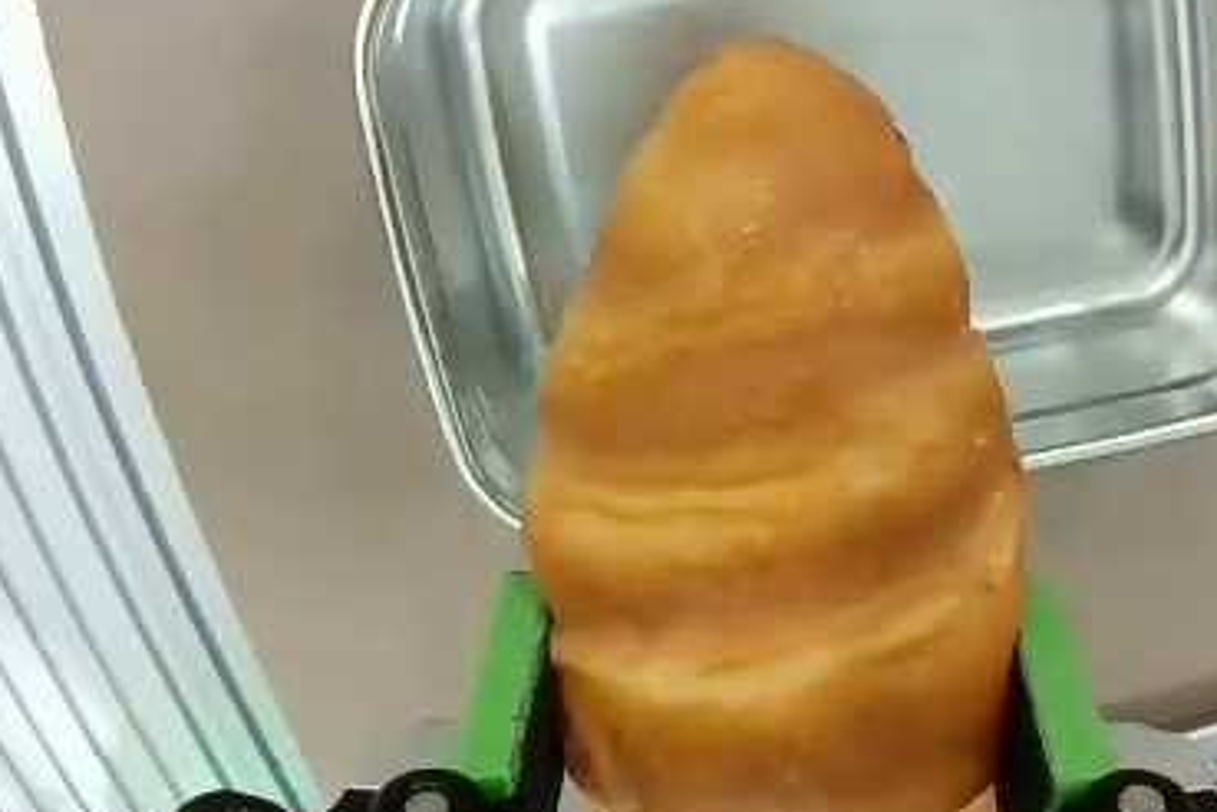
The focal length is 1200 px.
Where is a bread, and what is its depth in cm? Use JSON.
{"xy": [776, 447], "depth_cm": 11.2}
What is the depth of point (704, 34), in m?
0.25
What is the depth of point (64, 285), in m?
0.40
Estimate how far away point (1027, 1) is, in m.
0.26
